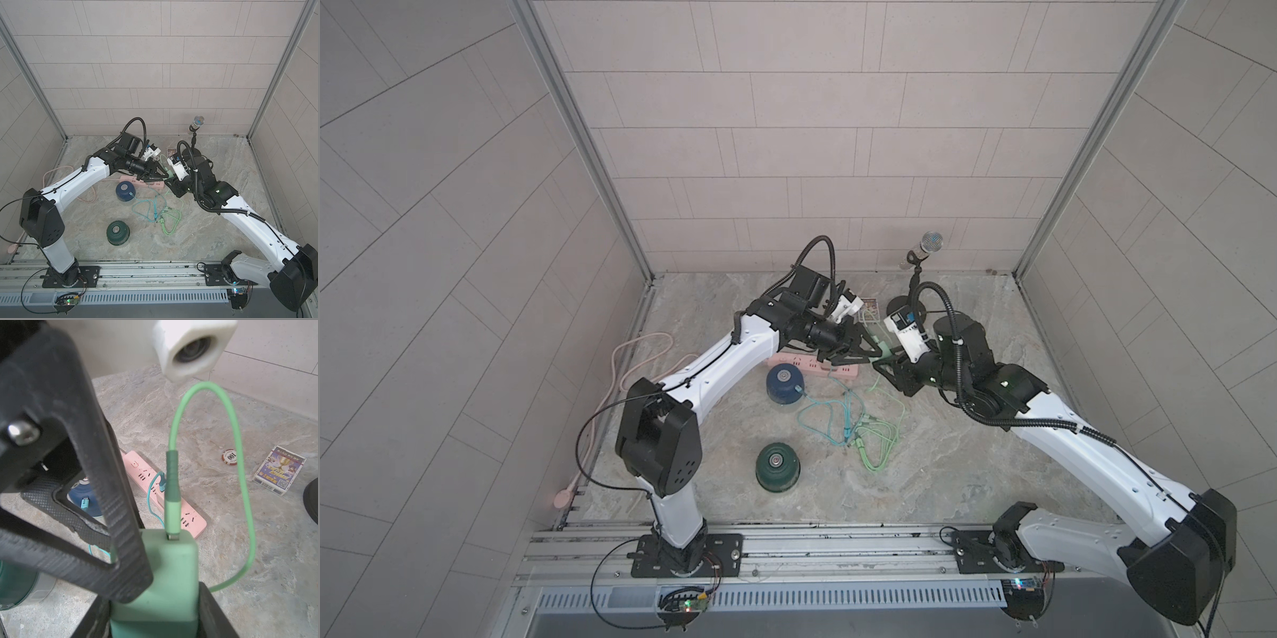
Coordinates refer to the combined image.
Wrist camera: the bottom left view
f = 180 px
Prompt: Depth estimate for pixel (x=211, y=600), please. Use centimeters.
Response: Somewhere near 8 cm.

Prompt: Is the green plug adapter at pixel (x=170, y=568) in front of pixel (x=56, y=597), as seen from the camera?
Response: yes

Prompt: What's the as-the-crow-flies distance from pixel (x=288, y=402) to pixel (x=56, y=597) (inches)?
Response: Roughly 25 in in a straight line.

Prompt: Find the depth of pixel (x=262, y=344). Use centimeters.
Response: About 42 cm.

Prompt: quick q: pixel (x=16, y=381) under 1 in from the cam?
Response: no

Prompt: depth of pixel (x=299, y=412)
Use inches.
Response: About 18 in.

